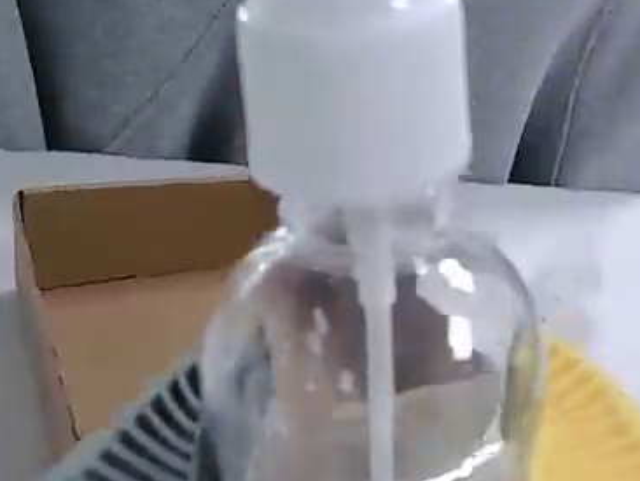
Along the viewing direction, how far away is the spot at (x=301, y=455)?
Roughly 13.7 cm
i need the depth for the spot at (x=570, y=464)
Roughly 13.2 cm
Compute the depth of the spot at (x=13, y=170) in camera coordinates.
Roughly 47.6 cm
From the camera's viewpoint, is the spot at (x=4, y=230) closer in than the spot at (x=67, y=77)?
Yes
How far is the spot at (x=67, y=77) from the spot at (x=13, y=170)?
Roughly 8.1 cm
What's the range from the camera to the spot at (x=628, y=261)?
Roughly 48.1 cm
